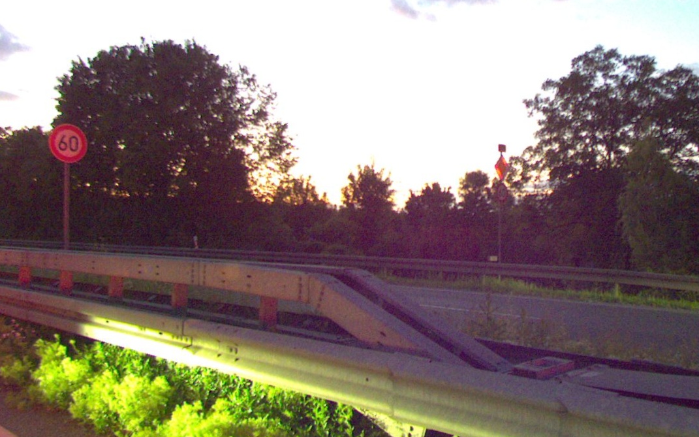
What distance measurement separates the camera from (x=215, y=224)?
34.3 meters

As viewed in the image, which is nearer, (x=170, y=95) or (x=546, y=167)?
(x=546, y=167)

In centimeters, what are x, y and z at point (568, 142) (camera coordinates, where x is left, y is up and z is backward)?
(-1178, 396, -3380)

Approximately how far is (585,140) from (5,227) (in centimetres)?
4681

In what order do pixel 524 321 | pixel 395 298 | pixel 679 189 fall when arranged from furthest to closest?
pixel 679 189 > pixel 395 298 > pixel 524 321

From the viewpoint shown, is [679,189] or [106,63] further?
[106,63]

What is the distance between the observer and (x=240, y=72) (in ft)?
121

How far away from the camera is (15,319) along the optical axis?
7.68 metres

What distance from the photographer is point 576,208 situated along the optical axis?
104ft

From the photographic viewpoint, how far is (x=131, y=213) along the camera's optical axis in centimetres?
3978

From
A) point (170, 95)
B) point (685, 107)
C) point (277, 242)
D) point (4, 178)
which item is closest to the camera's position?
point (685, 107)

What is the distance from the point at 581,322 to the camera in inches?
433

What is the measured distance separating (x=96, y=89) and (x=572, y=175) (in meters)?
27.8

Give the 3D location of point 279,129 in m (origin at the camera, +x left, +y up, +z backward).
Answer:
(3.73, 4.74, -36.22)

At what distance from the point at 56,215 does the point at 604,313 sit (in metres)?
44.0

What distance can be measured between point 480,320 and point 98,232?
35589mm

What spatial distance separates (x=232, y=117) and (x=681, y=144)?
73.9 feet

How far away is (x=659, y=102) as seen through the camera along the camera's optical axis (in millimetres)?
32742

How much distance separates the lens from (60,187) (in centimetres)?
4493

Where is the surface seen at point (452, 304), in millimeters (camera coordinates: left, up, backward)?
(-2325, -1851, -14383)

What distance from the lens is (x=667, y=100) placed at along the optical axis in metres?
32.6

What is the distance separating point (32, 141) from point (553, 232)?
40039 millimetres

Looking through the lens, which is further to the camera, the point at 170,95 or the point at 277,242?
the point at 277,242
